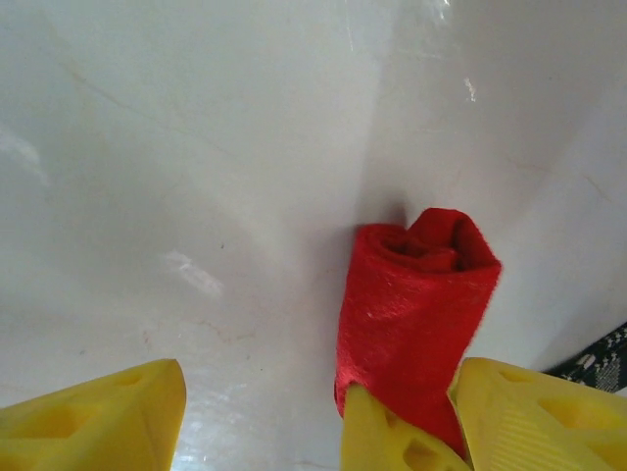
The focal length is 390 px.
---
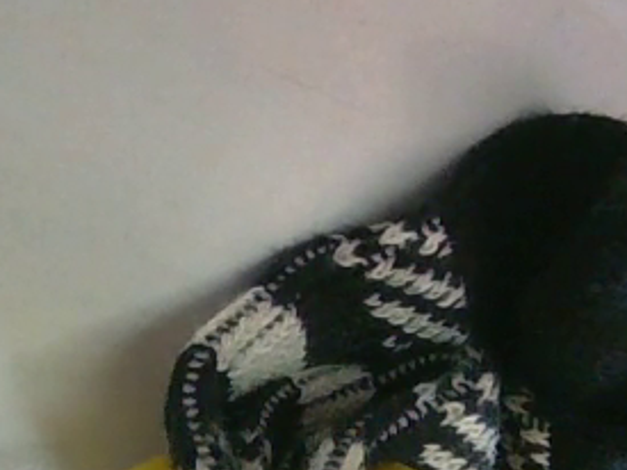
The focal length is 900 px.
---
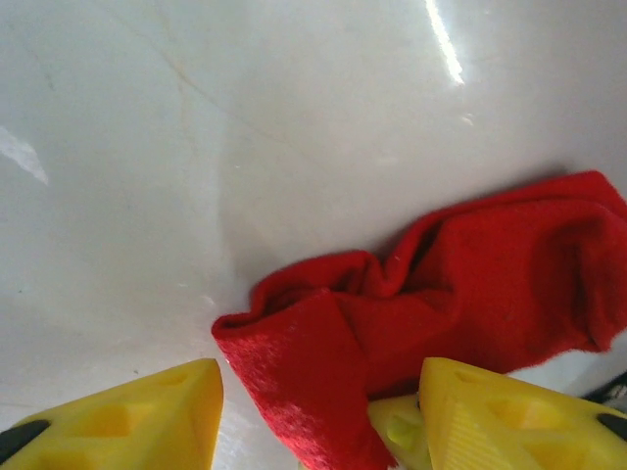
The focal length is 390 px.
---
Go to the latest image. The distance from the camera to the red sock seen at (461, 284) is 4 inches.
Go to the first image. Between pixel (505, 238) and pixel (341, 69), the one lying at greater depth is pixel (505, 238).
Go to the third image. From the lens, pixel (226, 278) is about 4 inches away.
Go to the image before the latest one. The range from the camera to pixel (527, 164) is 4 inches.
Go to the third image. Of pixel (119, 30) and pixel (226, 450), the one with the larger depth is pixel (226, 450).
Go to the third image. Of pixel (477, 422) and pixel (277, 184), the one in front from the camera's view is pixel (477, 422).
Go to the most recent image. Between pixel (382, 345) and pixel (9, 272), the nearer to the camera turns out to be pixel (9, 272).
